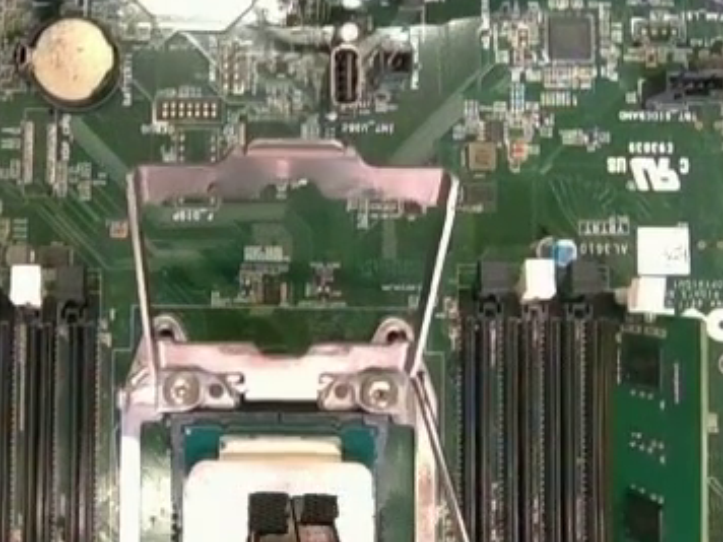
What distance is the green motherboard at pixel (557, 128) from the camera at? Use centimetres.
20.5 centimetres
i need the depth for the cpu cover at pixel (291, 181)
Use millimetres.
195 millimetres
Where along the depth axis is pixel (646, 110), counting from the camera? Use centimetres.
20.9 centimetres
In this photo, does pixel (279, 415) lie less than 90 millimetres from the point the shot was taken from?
no
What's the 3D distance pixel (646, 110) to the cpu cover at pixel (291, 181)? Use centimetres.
9.0 centimetres
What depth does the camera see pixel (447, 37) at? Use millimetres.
201 millimetres
